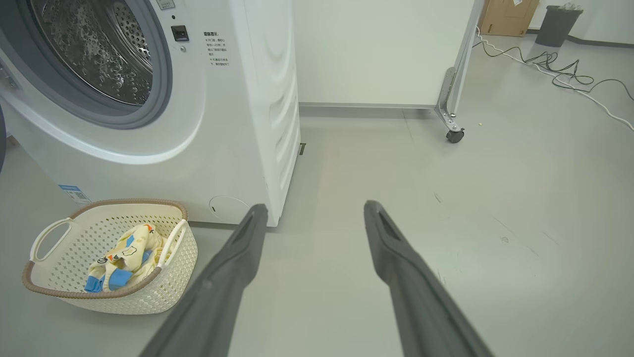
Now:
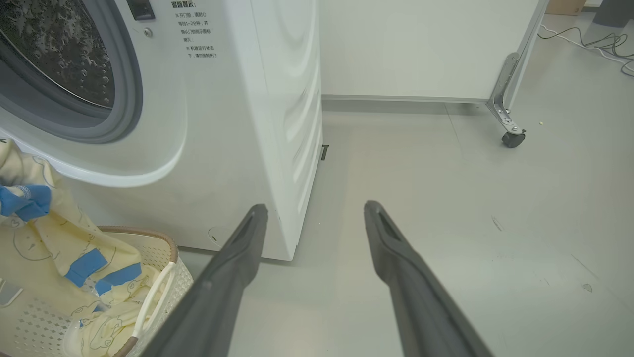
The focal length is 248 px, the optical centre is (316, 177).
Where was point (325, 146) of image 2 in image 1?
[302, 144]
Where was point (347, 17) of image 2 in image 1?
[319, 39]
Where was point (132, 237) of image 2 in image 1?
[145, 209]
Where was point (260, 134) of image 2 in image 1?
[254, 117]
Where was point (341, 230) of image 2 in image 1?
[316, 207]
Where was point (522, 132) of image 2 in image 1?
[461, 130]
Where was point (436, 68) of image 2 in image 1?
[392, 80]
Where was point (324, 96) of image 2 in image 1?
[301, 104]
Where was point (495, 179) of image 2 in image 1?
[439, 167]
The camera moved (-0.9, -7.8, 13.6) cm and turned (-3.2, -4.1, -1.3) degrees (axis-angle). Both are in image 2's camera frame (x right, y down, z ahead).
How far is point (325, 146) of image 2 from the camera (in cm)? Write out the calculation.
In image 1: (302, 144)
Lens distortion: small
With the camera's turn undone = (302, 144) rotated by (3.2, 4.1, 1.3) degrees = (321, 130)
Disparity in y = 130 - 146 = -16 px
Pixels from centre = 130 - 177 = -47 px
Depth = (focal length * move down - pixels from centre * move ahead) / disparity = (248 * (-7.8) - (-47) * 13.6) / (-16) = (-1934.4 - (-639.2)) / (-16) = -1295.2 / (-16) = 81.0 cm
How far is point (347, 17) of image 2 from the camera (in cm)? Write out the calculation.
In image 1: (319, 39)
Lens distortion: small
With the camera's turn undone = (319, 39) rotated by (3.2, 4.1, 1.3) degrees = (341, 20)
Disparity in x = 341 - 347 = -6 px, too small to triangulate
Estimated depth ≈ 71.5 cm
